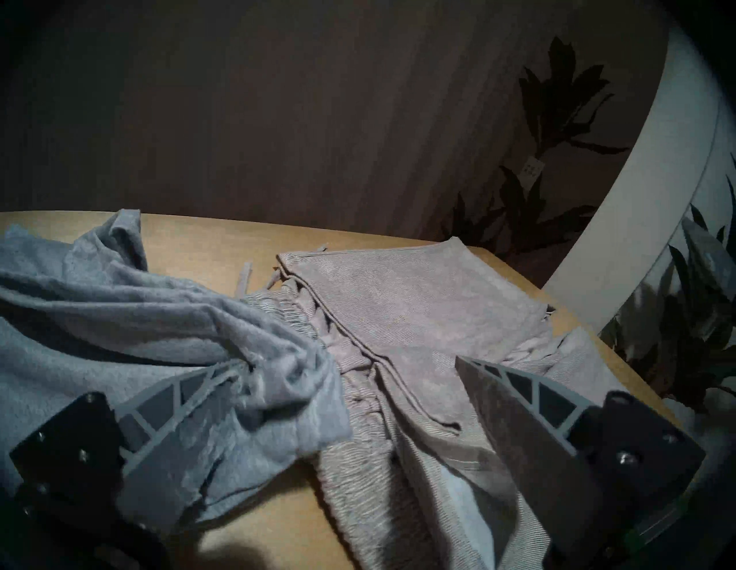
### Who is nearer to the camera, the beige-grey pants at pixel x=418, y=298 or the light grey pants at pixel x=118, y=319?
the light grey pants

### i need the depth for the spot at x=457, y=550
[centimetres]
11.4cm

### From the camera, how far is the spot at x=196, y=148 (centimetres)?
69.2cm

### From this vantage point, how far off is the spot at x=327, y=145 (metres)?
0.861m

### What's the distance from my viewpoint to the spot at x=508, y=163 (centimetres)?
111.4cm

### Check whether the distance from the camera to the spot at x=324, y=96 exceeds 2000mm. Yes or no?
no

